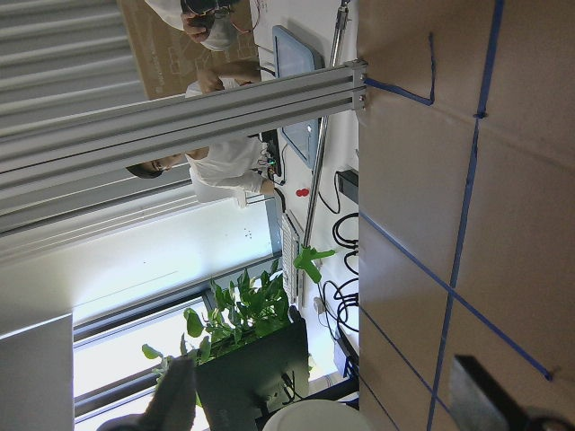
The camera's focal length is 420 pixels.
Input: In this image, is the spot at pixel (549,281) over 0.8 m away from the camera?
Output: No
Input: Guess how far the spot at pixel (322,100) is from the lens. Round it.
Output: 0.59 m
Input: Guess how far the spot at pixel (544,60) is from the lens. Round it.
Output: 0.35 m
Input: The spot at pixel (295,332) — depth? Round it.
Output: 1.10 m
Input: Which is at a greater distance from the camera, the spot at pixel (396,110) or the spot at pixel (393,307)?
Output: The spot at pixel (393,307)
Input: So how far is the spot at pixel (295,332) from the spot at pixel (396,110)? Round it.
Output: 0.72 m
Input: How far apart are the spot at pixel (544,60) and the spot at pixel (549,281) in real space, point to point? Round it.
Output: 0.22 m
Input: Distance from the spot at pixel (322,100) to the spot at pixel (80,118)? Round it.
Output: 0.31 m
